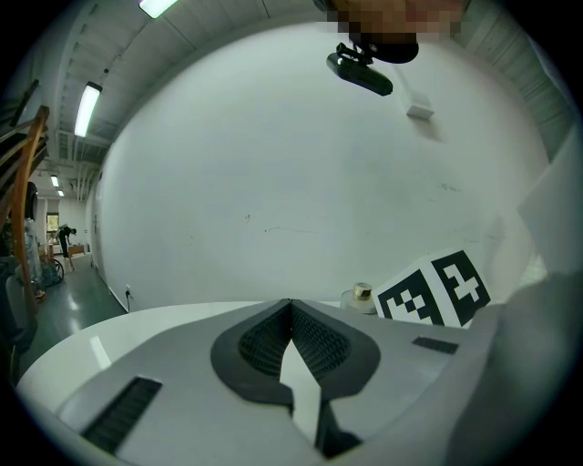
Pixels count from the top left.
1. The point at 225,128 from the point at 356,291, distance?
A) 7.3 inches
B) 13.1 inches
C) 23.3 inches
C
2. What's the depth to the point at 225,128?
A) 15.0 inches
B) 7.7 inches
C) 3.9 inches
A
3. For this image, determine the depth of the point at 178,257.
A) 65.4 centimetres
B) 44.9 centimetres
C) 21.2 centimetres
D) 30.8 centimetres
B
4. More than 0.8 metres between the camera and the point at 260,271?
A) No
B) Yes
A
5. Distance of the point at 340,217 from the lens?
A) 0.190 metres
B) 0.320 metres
B
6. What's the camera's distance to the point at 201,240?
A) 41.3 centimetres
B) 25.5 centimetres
A
